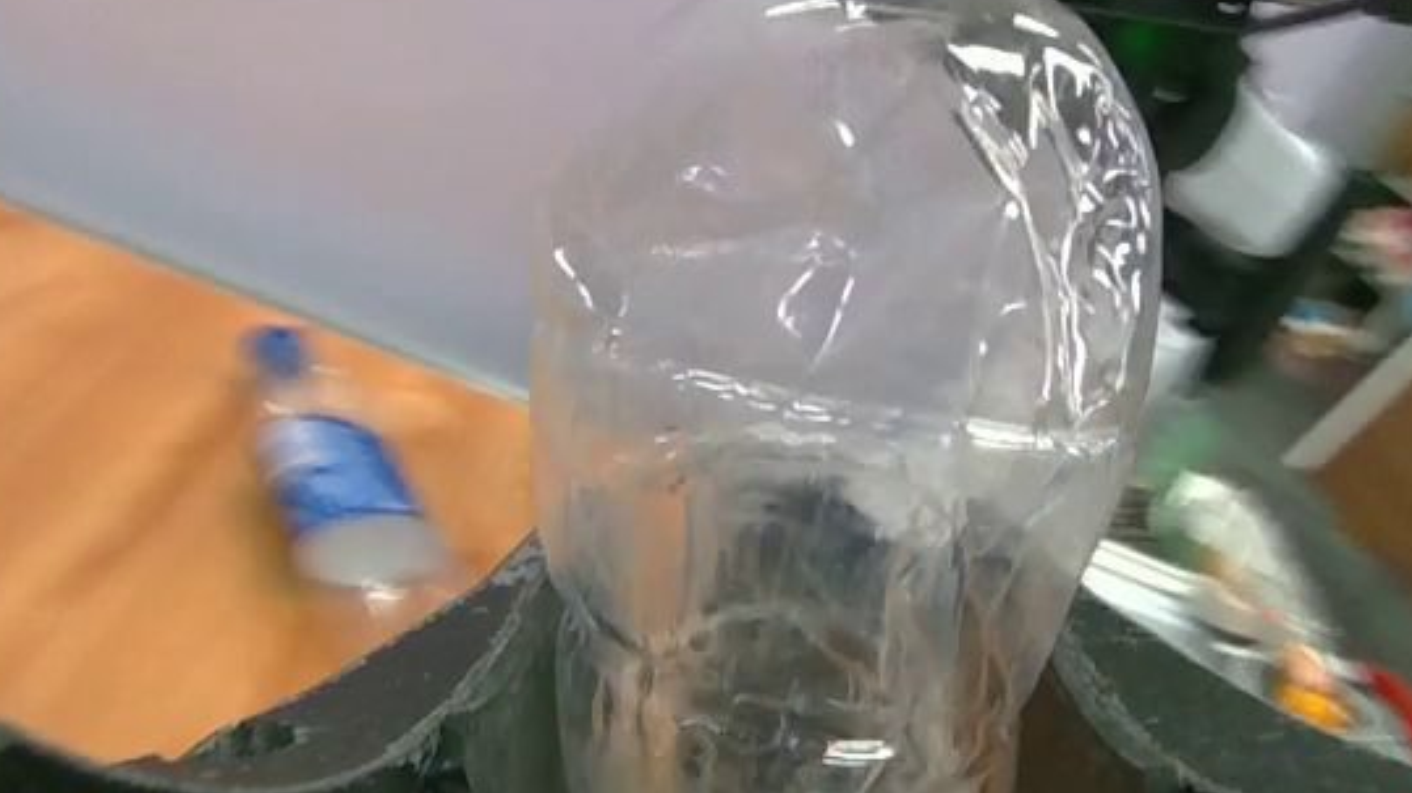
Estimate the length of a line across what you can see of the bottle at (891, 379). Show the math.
Real size ≈ 5.2 cm
Endpoints: (533, 379), (1146, 379)
Size in pixels = 1146 - 533 = 613 px
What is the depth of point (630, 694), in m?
0.09
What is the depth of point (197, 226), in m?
0.76
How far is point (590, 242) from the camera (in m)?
0.09
